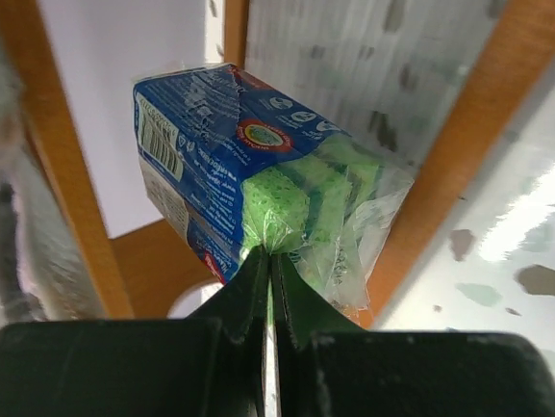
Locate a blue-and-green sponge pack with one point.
<257, 182>
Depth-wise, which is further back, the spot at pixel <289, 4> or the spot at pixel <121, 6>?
the spot at pixel <121, 6>
